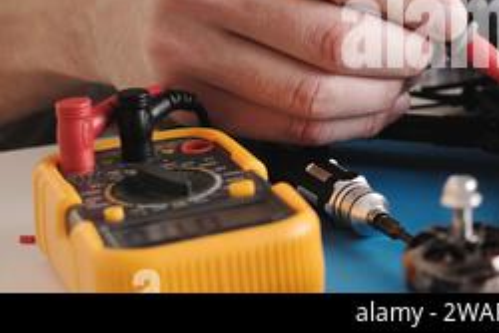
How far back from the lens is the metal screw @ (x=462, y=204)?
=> 15.3 in.
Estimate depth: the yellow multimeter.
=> 16.7 in.
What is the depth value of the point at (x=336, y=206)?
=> 18.7 in.
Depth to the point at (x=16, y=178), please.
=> 21.0 in.
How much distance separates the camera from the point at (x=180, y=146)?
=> 18.4 in.
